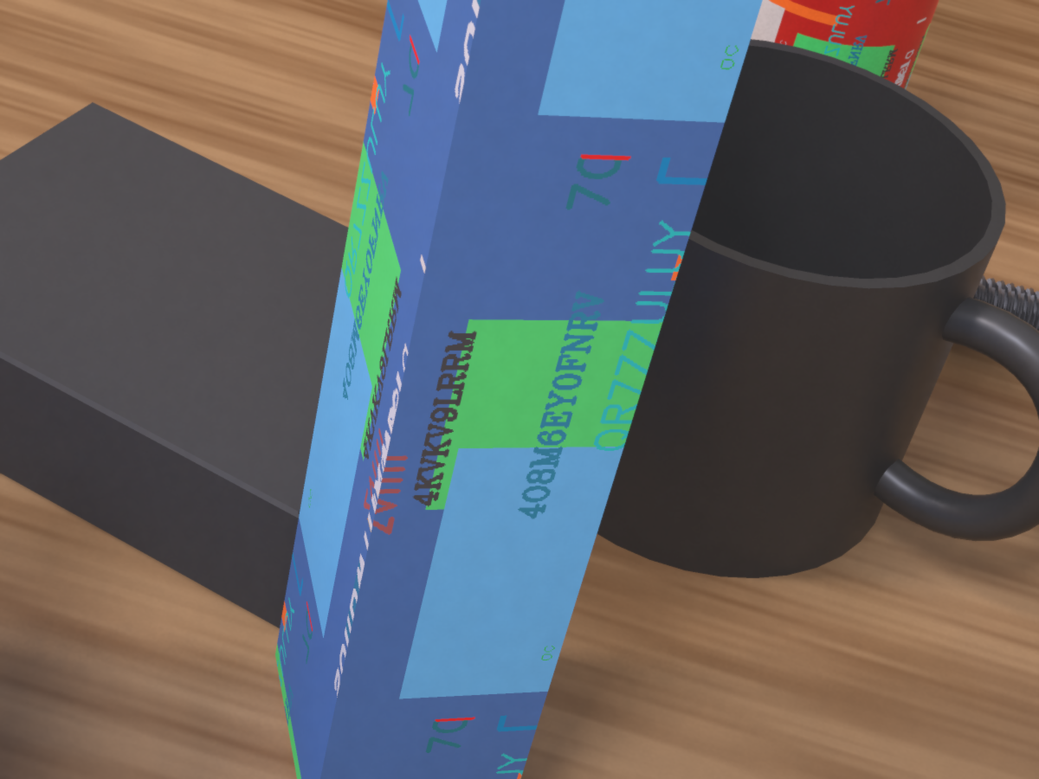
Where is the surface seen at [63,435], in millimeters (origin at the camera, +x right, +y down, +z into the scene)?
(-91, 9, 389)

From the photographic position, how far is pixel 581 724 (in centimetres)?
38.5

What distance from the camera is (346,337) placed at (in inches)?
12.51

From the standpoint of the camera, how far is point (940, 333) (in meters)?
0.399

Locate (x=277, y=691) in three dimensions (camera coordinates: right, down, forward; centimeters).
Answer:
(-4.7, 5.8, 37.6)

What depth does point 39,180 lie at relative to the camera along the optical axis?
43.1 cm

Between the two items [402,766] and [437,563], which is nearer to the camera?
[437,563]

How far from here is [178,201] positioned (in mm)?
435

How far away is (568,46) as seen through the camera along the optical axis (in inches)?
9.81

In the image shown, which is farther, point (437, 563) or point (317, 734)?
point (317, 734)

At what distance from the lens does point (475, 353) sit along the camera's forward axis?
0.281 meters

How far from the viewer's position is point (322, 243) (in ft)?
1.422

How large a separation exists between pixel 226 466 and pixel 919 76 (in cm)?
32.5

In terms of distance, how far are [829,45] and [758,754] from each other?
0.688ft

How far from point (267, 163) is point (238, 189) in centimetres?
6.9

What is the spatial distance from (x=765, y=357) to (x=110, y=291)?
0.137m

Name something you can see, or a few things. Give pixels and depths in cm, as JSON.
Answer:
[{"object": "box", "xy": [164, 348], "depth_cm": 39.6}]

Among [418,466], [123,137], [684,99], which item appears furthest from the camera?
[123,137]
